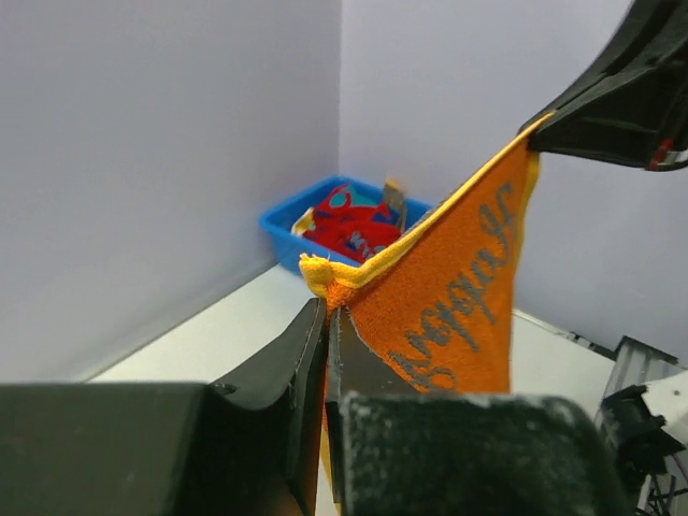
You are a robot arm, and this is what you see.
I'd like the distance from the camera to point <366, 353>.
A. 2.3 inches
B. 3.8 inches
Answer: B
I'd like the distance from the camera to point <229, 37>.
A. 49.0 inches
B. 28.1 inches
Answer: B
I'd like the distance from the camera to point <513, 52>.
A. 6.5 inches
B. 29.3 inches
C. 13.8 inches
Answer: B
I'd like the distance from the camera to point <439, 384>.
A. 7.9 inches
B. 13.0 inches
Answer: A
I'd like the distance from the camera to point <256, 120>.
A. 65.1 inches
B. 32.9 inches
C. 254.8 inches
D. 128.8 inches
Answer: B
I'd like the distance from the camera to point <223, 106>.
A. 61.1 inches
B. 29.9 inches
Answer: B
